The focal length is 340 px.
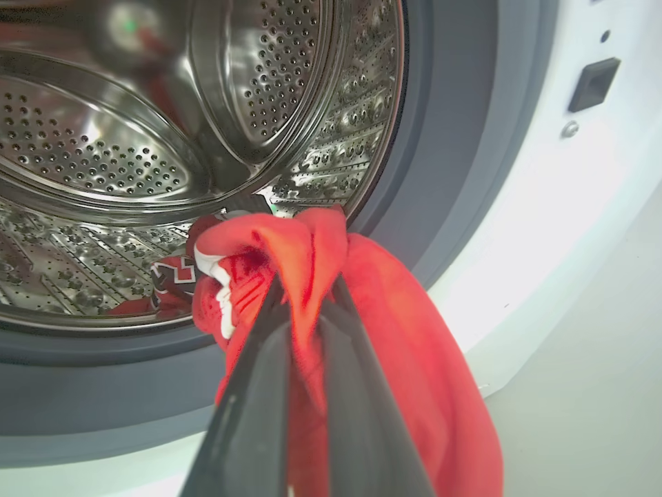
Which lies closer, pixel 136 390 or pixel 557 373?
pixel 136 390

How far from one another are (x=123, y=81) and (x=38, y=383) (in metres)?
0.351

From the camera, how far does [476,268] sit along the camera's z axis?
0.237m

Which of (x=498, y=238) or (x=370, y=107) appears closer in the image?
(x=498, y=238)

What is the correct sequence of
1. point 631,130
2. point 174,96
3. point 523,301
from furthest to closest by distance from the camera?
point 174,96
point 523,301
point 631,130

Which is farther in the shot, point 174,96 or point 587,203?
point 174,96

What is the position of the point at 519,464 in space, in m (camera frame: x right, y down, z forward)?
(0.252, 0.290, 0.463)

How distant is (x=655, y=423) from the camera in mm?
476

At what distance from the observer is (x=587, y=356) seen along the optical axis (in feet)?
1.809

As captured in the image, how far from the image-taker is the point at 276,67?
472 millimetres

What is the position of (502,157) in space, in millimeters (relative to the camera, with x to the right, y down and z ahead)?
(81, -43, 163)

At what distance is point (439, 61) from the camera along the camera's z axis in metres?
0.158

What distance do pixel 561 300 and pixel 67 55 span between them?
1.841ft

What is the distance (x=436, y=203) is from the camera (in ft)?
0.625

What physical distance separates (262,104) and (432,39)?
391 mm

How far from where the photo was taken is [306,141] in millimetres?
523

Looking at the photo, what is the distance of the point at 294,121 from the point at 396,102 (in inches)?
13.57

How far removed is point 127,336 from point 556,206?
314mm

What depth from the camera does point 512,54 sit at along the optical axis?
0.127 meters

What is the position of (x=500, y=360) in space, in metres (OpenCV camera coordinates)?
(0.170, 0.113, 0.352)

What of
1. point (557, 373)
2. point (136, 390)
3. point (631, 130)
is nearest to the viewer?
point (631, 130)

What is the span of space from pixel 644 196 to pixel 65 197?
24.73 inches

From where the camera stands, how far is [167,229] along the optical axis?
0.500m
